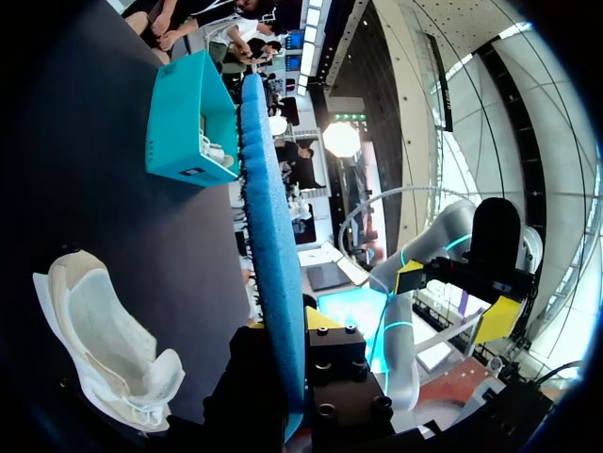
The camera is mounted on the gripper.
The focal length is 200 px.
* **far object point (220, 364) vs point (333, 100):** Point (333, 100).
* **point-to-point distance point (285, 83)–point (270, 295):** 8208 millimeters.
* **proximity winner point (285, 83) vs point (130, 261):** Point (130, 261).
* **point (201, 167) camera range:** 406 millimeters.
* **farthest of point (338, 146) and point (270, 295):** Point (338, 146).
